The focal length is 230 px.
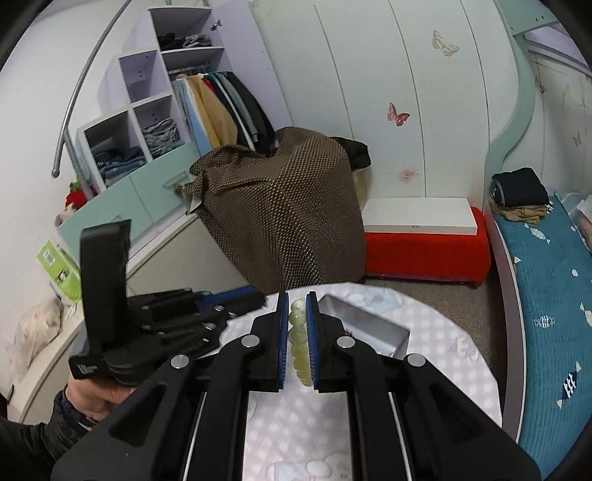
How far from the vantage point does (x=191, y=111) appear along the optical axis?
0.870 m

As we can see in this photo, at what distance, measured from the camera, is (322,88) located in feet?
3.491

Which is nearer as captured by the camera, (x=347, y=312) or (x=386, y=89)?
(x=347, y=312)

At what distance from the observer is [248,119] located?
1103 mm

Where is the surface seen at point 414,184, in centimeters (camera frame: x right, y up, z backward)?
(69.4, 32.8, -117.5)

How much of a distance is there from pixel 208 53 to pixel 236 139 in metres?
0.686

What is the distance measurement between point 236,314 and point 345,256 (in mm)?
858

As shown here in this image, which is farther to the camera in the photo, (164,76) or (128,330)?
(164,76)

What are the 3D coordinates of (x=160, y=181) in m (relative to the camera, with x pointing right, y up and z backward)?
(-0.581, 0.257, -0.836)

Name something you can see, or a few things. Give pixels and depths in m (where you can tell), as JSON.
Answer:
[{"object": "box", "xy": [369, 329], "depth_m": 0.311}, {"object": "pale yellow bead bracelet", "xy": [299, 340]}]

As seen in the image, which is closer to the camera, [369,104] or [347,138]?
[369,104]

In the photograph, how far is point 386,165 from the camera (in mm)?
1197

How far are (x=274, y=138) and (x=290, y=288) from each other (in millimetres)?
900

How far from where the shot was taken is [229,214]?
86.7 cm

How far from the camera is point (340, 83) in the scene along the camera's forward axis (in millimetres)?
1004

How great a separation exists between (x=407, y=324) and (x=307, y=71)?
51.33 inches

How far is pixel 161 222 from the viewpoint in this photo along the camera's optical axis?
861 mm

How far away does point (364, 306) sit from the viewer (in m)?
0.377
